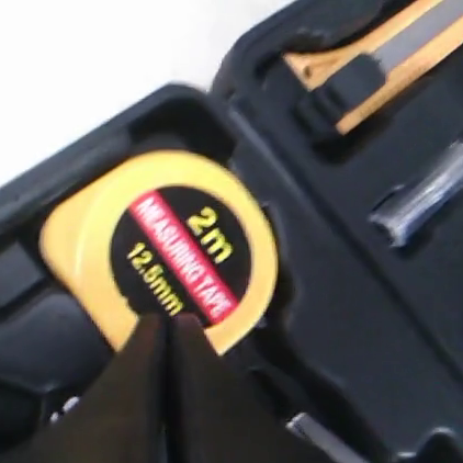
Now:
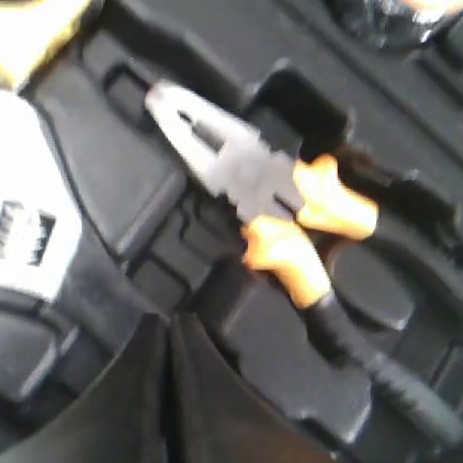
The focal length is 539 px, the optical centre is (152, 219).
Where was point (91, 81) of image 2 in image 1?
[260, 349]
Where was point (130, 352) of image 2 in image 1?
on the gripper
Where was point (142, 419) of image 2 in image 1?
on the gripper
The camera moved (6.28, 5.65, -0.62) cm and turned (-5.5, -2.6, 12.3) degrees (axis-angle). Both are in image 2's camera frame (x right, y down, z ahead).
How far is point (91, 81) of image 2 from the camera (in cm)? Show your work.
In image 1: (260, 349)
Lens distortion: small
Corrected for the turn = (260, 349) rotated by (5.5, 2.6, -12.3) degrees = (303, 269)
Parallax in x = 303 - 91 = 212 px
Pixels from centre = 303 - 152 = 151 px
Depth = (focal length * move right - pixels from centre * move ahead) / parallax = (539 * 6.28 - 151 * (-0.62)) / 212 = (3384.92 - (-93.62)) / 212 = 3478.54 / 212 = 16.4 cm
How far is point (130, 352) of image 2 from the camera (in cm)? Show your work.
In image 1: it moves with the camera, so can't triangulate
Depth ~ 9.6 cm
